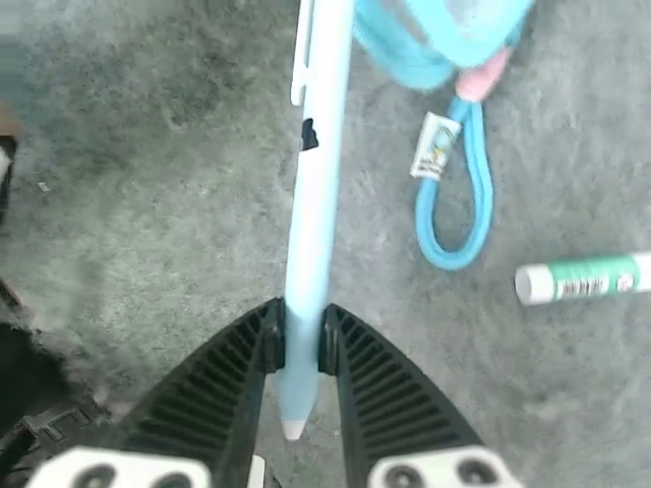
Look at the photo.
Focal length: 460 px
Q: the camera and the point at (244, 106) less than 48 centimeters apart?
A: yes
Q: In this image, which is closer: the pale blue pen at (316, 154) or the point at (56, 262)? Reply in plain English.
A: Out of the pale blue pen at (316, 154) and the point at (56, 262), closest to the camera is the pale blue pen at (316, 154).
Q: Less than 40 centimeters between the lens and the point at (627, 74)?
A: yes
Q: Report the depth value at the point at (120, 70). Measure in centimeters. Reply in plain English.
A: From the viewpoint of this photo, the point at (120, 70) is 21.3 centimeters away.
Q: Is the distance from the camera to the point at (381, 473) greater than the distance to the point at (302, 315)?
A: no
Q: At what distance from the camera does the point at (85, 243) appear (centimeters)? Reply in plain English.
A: From the lens, the point at (85, 243) is about 22.8 centimeters away.
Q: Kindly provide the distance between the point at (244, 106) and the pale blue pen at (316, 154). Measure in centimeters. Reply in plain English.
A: Measured in 3D, the distance from the point at (244, 106) to the pale blue pen at (316, 154) is 11.0 centimeters.
